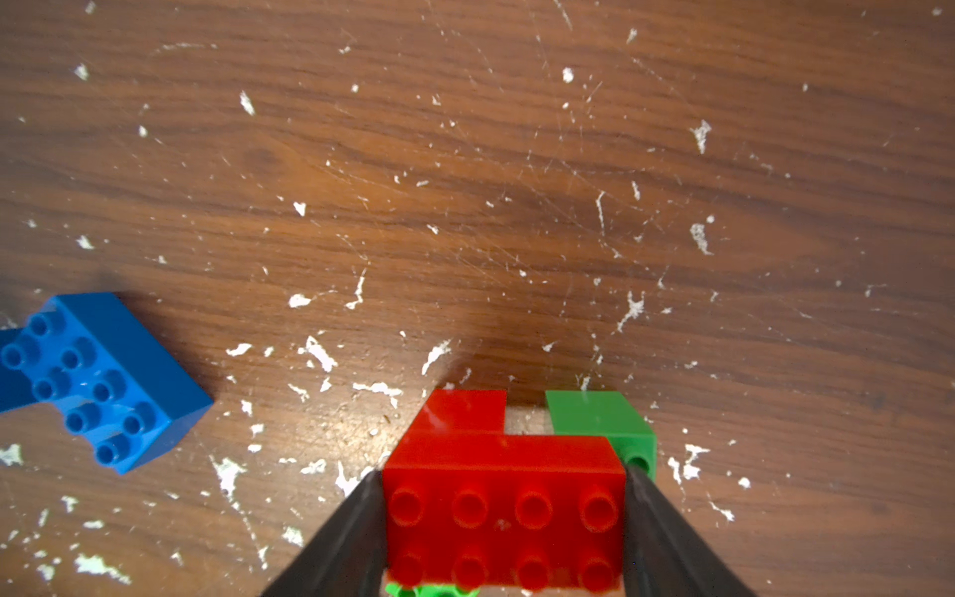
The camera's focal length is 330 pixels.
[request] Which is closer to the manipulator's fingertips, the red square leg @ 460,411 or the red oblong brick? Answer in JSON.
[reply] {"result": "red oblong brick"}
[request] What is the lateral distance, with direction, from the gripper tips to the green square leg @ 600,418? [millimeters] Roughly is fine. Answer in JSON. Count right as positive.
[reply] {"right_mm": 37}
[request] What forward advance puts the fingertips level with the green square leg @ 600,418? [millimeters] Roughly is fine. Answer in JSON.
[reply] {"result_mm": 25}
